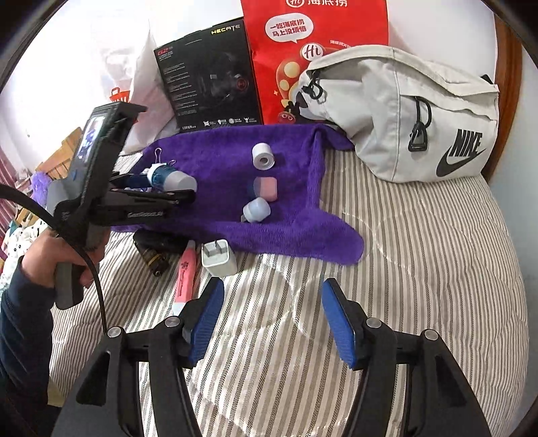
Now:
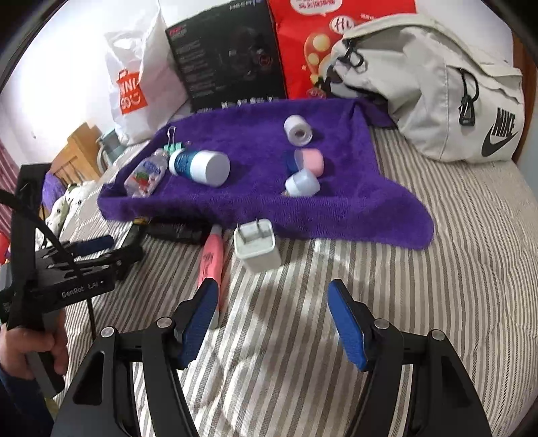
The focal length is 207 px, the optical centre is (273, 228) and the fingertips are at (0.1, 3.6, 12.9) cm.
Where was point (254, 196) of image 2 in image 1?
[214, 221]
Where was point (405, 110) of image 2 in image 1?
[361, 136]
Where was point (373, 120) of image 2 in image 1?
[334, 144]
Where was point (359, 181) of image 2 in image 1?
[301, 208]
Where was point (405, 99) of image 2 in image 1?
[360, 127]
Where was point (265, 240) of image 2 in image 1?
[223, 255]
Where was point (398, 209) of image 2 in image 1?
[330, 233]
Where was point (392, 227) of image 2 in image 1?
[324, 246]
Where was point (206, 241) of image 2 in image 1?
[184, 252]
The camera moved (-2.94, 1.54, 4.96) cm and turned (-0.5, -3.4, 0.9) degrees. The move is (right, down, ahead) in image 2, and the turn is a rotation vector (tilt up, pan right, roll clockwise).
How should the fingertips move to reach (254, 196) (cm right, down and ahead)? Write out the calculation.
Match in image 1: (214, 221)
Lens distortion: too large to triangulate
Depth by eye ≈ 14.3 cm
Right of the camera = (x − centre x) × depth / focal length = (254 − 273) × 14.3 / 207 = -1.3 cm
Down from the camera = (y − centre y) × depth / focal length = (196 − 228) × 14.3 / 207 = -2.2 cm
Offset = (right, down, depth) − fingertips = (-1.3, -2.2, 14.3) − (0.1, 3.6, 12.9) = (-1.4, -5.8, 1.4) cm
Between the fingers? no
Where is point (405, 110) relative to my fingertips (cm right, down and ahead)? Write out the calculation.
Match in image 1: (361, 136)
Lens distortion: too large to triangulate
Depth by eye ≈ 18.2 cm
Right of the camera ≈ 16.0 cm
Down from the camera ≈ -14.3 cm
Offset = (right, down, depth) − fingertips = (16.0, -14.3, 18.2) − (0.1, 3.6, 12.9) = (15.9, -17.9, 5.3) cm
Between the fingers? no
